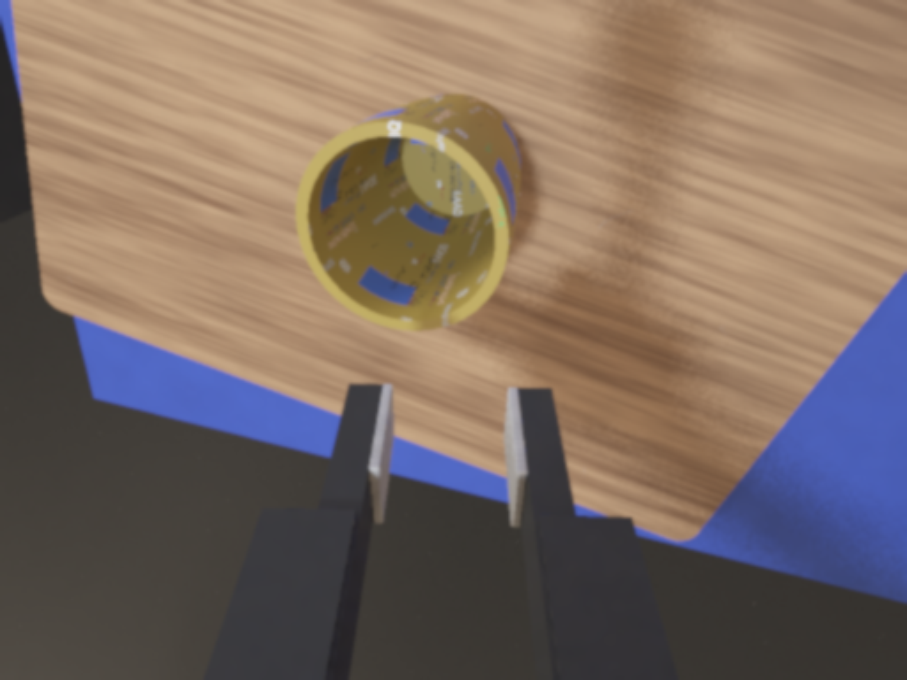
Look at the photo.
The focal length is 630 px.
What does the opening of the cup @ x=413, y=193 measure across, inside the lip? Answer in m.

0.066

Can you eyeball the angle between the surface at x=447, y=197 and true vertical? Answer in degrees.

90

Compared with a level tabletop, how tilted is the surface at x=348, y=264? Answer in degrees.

88

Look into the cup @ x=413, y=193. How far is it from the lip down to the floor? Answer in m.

0.090

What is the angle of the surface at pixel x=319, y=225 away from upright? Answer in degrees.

2

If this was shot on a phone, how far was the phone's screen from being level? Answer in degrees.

34

